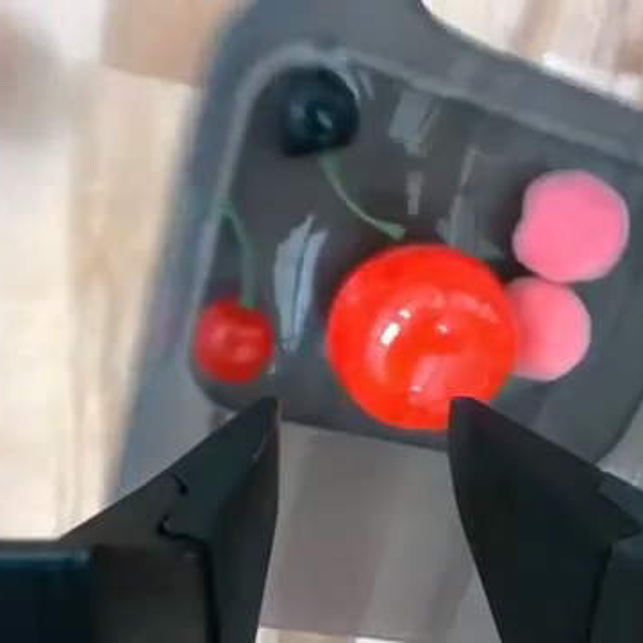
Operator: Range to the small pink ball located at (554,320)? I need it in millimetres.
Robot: ~177 mm
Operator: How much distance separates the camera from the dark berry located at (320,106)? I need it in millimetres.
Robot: ~153 mm
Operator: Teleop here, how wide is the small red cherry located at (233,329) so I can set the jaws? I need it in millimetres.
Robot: ~25 mm
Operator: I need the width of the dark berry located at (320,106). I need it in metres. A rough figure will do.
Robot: ~0.02 m
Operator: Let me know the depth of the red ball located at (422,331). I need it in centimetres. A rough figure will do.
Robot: ~16 cm
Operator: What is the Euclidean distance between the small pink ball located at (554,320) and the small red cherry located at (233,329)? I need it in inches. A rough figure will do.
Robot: ~4 in
